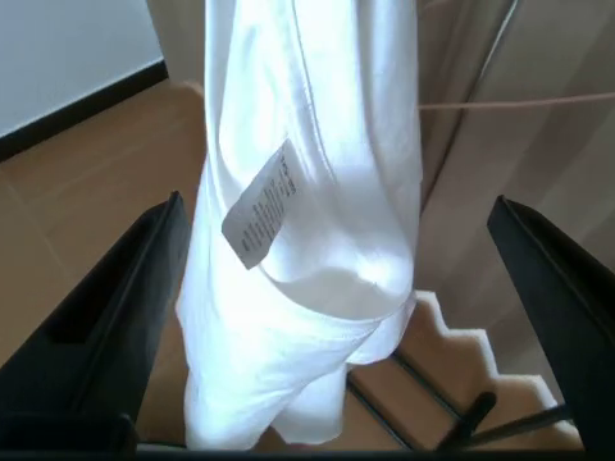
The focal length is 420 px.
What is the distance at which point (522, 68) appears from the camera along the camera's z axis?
25.24 inches

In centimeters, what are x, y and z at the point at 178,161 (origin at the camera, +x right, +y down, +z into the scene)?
(-52.8, -28.1, 170.4)

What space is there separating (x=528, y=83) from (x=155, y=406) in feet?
3.95

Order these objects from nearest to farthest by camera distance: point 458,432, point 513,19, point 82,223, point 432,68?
point 513,19 < point 432,68 < point 458,432 < point 82,223

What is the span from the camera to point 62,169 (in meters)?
1.64

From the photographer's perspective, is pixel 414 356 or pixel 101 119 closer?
pixel 414 356

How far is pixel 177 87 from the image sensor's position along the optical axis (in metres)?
1.96

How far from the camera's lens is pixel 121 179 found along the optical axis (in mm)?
1634

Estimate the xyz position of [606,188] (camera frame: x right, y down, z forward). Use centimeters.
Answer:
(49.8, -6.9, 68.1)

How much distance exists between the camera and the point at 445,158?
84.0 centimetres

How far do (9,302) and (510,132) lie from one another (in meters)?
1.51

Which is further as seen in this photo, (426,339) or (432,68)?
(426,339)

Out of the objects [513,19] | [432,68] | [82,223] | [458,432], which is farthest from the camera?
[82,223]

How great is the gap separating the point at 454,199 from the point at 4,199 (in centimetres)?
159.5

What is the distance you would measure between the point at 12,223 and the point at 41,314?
0.40 m

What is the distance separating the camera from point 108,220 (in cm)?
152.8

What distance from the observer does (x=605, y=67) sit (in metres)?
0.57

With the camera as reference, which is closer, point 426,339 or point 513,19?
point 513,19

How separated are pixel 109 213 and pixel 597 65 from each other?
4.961 feet

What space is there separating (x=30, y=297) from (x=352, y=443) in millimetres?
1119

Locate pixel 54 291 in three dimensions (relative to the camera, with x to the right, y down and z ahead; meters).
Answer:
(-0.840, 0.203, 1.369)

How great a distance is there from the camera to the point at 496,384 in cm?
122.3

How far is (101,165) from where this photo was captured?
5.476ft
